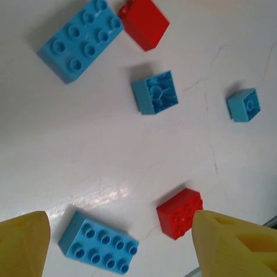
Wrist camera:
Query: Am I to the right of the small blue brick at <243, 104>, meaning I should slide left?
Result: No.
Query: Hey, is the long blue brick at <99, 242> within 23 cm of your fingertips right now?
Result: Yes.
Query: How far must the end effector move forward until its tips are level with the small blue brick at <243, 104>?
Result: ~18.9 cm.
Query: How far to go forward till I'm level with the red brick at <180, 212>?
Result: ~10.5 cm.
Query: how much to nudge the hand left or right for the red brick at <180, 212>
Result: 6.2 cm right.
